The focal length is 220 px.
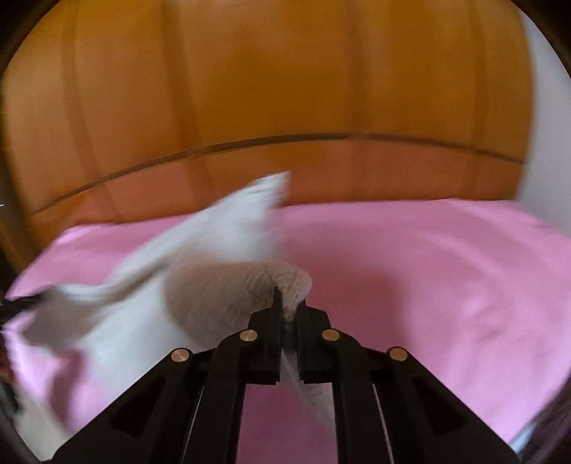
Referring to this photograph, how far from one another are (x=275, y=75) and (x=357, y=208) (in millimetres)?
371

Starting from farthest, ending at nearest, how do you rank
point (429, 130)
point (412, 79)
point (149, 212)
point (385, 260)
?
point (149, 212) → point (429, 130) → point (412, 79) → point (385, 260)

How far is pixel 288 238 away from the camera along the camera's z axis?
1.335 feet

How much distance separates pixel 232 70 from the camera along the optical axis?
406mm

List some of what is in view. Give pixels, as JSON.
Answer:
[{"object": "pale wall", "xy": [546, 143]}, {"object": "pink blanket", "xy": [428, 271]}]

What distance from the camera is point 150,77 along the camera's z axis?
15.17 inches

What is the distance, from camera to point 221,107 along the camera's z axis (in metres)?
0.47

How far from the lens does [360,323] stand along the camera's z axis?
0.24 meters

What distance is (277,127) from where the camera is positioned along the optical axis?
0.50 meters

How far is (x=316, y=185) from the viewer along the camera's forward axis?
1.936 ft

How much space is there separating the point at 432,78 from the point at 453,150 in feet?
0.78

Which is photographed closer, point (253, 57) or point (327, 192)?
point (253, 57)

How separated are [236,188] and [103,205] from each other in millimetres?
534

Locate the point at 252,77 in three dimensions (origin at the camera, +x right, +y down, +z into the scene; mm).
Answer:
(-74, -379, 423)

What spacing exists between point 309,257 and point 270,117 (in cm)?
35.8

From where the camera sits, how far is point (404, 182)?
574 mm

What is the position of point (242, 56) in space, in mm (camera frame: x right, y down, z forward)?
(-96, -425, 382)

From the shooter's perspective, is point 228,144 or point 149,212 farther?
point 149,212
